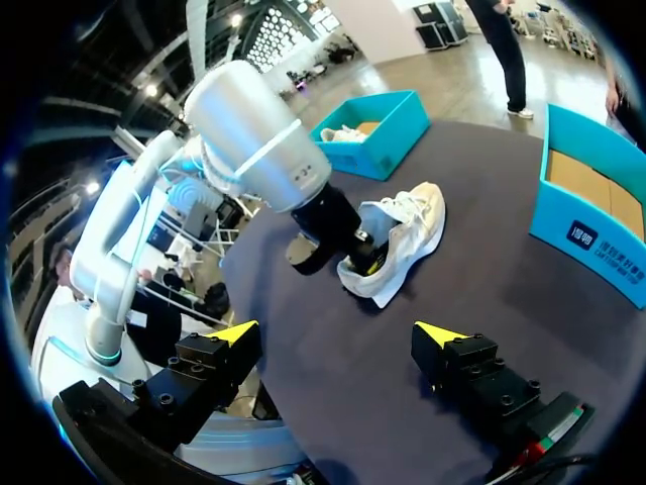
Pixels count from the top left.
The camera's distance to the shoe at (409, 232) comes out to 14.1 inches.
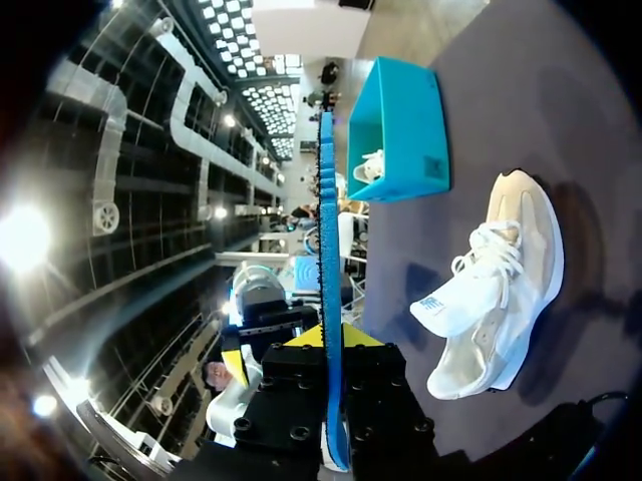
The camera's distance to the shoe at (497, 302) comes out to 5.6 inches.
